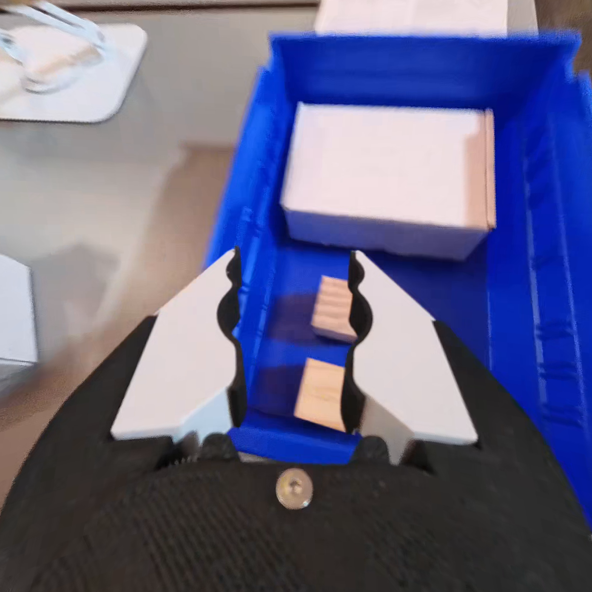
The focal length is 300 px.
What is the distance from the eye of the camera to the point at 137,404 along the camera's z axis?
0.07 meters

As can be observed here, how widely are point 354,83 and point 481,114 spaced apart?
0.10m

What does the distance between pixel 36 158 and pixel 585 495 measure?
0.55m

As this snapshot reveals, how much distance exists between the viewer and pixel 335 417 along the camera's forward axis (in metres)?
0.20

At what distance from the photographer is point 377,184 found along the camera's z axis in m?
0.23

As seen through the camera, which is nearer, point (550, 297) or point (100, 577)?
point (100, 577)

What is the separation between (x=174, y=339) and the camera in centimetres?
8.4

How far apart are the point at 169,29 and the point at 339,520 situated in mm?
552

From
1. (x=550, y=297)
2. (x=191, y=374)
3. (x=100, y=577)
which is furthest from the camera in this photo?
(x=550, y=297)

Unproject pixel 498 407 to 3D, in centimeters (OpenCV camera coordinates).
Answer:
(4.4, 2.4, 6.8)

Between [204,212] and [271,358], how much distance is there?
16.2 cm

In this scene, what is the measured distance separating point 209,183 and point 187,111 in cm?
11.0

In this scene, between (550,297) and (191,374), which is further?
(550,297)

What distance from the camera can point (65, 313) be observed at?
0.29m

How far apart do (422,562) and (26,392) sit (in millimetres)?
344

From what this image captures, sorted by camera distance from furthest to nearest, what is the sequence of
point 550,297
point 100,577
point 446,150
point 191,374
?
point 446,150
point 550,297
point 191,374
point 100,577

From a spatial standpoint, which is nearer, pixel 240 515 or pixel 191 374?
pixel 240 515

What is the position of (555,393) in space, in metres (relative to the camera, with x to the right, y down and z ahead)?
(0.147, 0.054, 0.176)

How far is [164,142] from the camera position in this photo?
0.34 metres

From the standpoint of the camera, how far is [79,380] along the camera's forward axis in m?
0.27

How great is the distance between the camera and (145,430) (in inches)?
2.52

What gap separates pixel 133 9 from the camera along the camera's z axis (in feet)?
1.36

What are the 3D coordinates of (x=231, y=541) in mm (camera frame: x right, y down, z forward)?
(-9, 35, 46)
